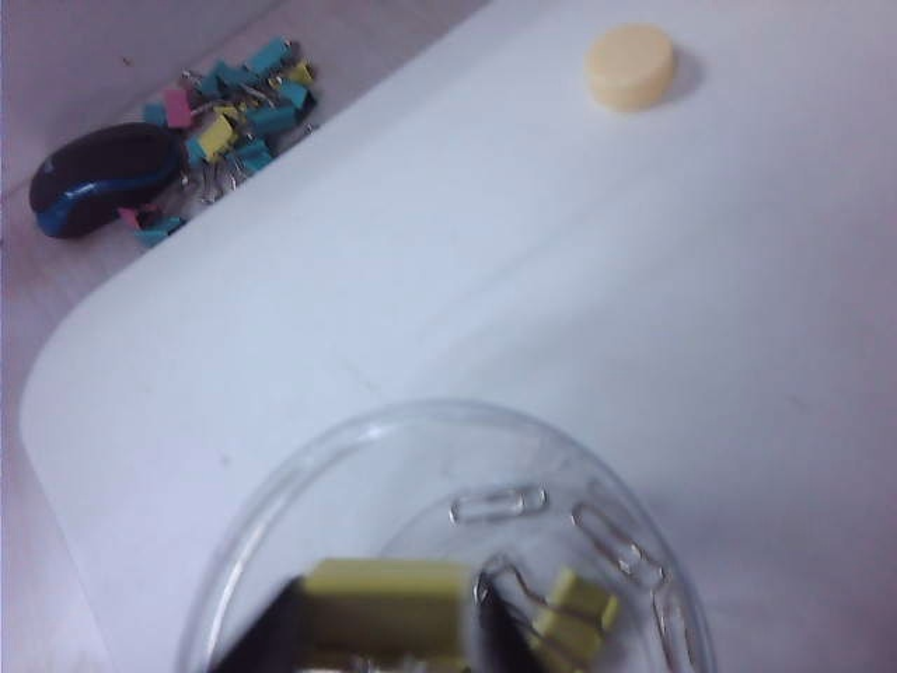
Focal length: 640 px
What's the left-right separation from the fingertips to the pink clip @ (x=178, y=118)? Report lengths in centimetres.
18 to the left
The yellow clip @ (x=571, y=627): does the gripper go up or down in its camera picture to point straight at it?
down
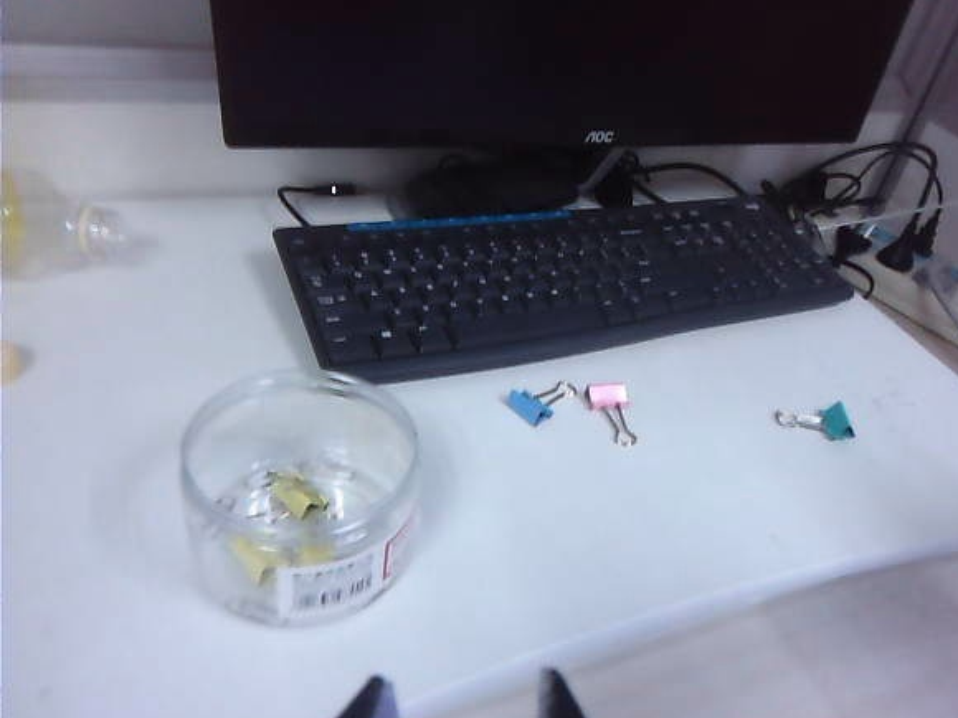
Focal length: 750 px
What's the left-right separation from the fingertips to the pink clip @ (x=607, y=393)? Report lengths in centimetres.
5 to the right
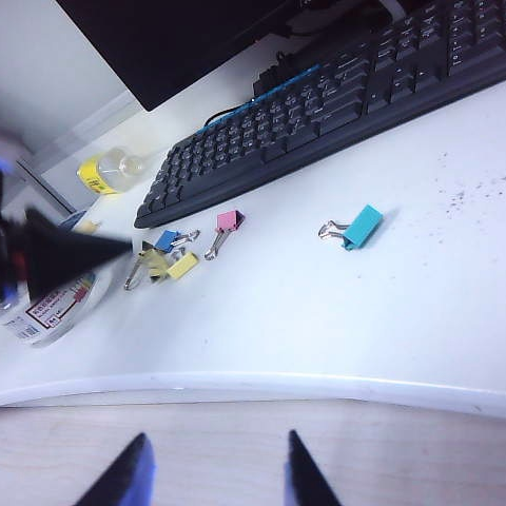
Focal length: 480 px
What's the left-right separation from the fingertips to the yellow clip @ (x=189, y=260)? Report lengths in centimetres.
6 to the left
